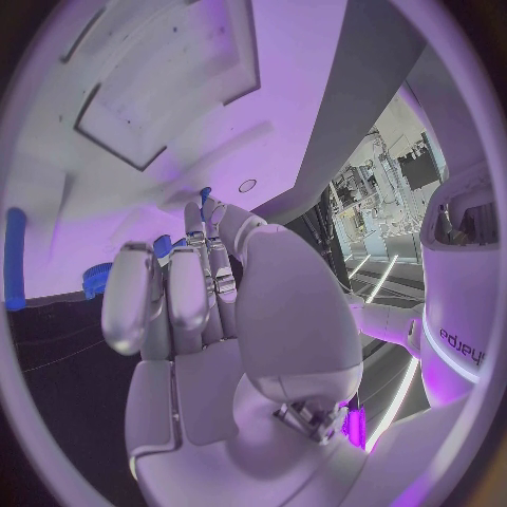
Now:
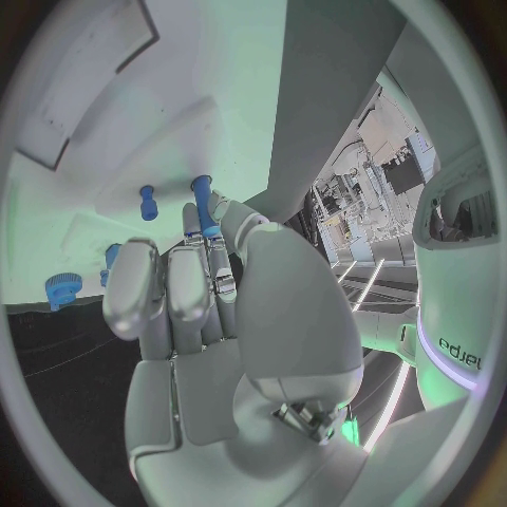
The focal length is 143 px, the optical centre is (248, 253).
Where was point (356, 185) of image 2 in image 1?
[371, 177]
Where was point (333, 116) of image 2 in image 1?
[355, 128]
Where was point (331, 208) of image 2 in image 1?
[345, 200]
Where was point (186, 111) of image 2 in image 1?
[249, 131]
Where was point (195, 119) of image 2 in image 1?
[254, 137]
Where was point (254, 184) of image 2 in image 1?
[284, 183]
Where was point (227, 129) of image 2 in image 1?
[274, 144]
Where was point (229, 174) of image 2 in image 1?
[268, 177]
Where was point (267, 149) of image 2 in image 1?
[300, 157]
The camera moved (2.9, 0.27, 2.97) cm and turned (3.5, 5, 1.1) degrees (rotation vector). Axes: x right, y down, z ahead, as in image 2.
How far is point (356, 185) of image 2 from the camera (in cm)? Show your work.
Match in image 1: (371, 177)
Lens distortion: too large to triangulate
Depth by eye ≈ 255.1 cm
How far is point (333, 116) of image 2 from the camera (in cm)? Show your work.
Match in image 1: (355, 128)
Lens distortion: too large to triangulate
Depth by eye ≈ 12.9 cm
